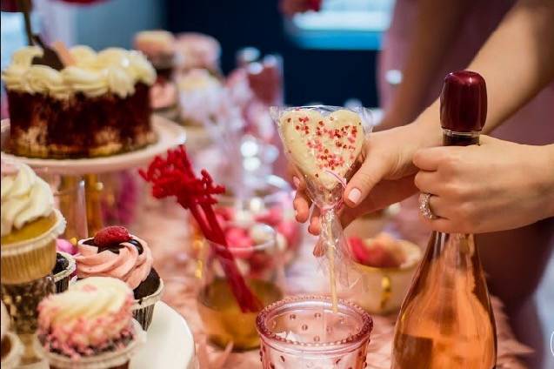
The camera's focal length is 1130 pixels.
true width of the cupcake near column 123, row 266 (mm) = 75
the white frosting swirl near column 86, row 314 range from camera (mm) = 796
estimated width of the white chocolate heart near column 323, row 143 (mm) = 70
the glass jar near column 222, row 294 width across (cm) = 8.4
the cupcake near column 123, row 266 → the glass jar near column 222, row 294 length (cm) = 22.1
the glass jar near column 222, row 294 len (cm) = 12.9
